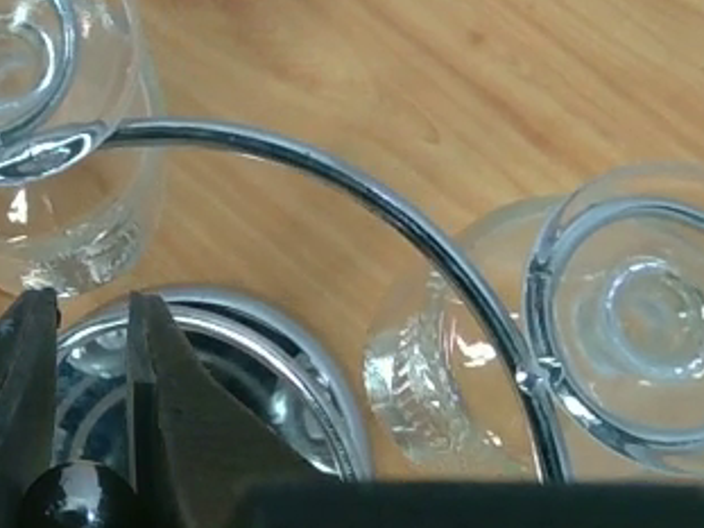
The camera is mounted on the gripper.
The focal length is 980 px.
**Question:** How far does the camera sit from the point at x=349, y=91? Tell me briefly.
**Answer:** It's roughly 0.443 meters from the lens.

**Question:** Please compute the straight-line distance between the point at x=173, y=297 and the point at x=5, y=32. Tell me briefly.
**Answer:** Straight line: 0.232 meters.

**Question:** Can you measure the point at x=252, y=250 to the point at x=28, y=341? Tell me briefly.
**Answer:** About 0.308 meters apart.

**Question:** How far is the point at x=252, y=250 from where the picture was taken? Tell me briefly.
**Answer:** 0.421 meters, roughly.

**Question:** how about the point at x=5, y=32, is it farther than 0.08 meters from the camera
**Answer:** Yes.

**Question:** Taking 0.2 meters as the threshold, is the point at x=422, y=139 beyond it from the camera?
**Answer:** Yes.

